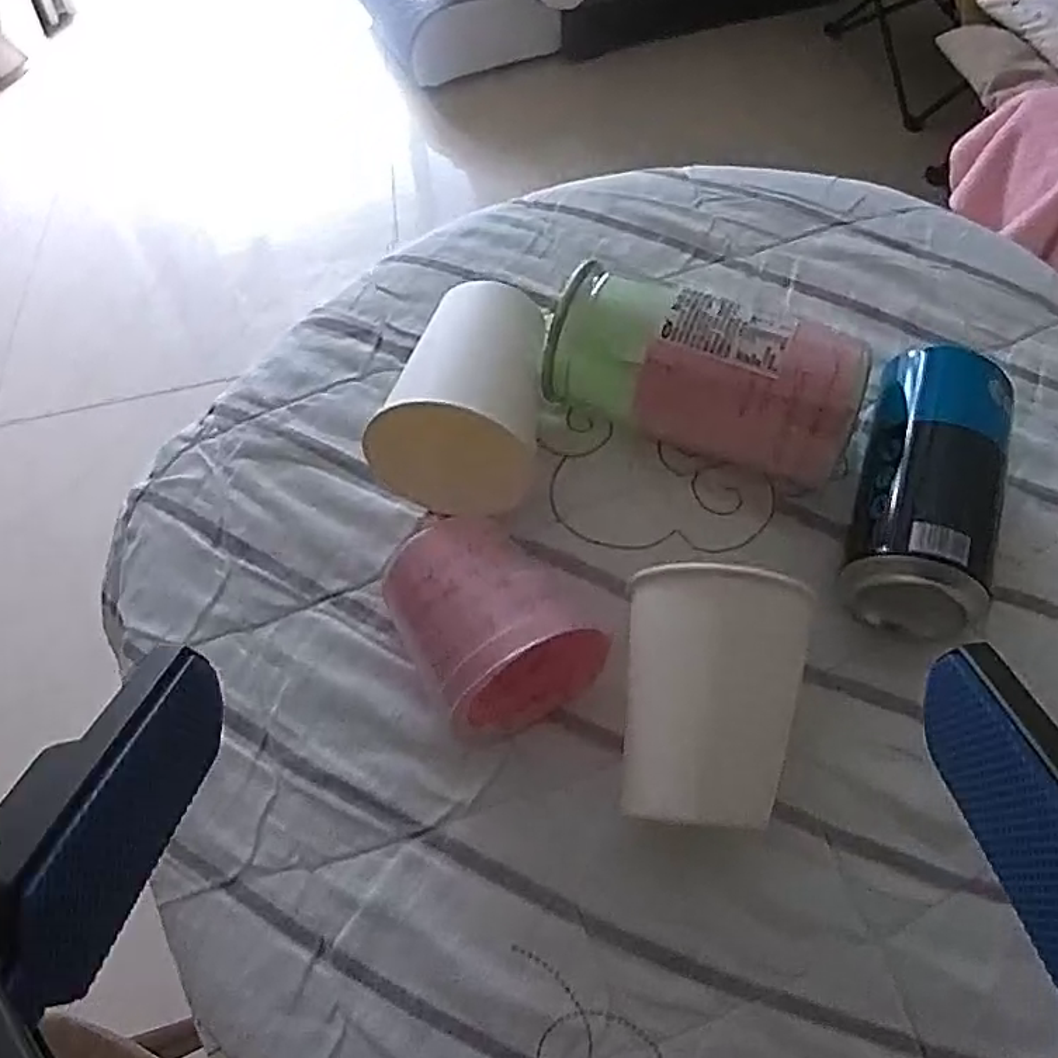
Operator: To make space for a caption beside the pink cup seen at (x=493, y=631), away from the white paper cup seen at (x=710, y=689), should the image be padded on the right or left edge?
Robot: left
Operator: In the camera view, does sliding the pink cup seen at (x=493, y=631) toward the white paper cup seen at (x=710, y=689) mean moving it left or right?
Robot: right
